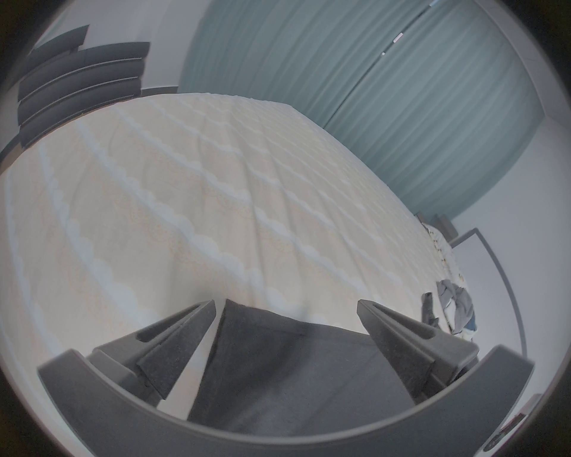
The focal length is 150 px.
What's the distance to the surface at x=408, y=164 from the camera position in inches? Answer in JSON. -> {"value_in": 43.3}
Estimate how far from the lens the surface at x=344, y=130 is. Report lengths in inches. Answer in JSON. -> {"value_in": 43.6}
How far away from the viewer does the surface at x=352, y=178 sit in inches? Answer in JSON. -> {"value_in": 19.4}
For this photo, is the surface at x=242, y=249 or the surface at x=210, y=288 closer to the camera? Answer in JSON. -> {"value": "surface at x=210, y=288"}
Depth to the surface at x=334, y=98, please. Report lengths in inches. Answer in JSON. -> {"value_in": 38.1}
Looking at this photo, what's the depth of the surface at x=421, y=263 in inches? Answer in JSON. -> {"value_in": 18.3}
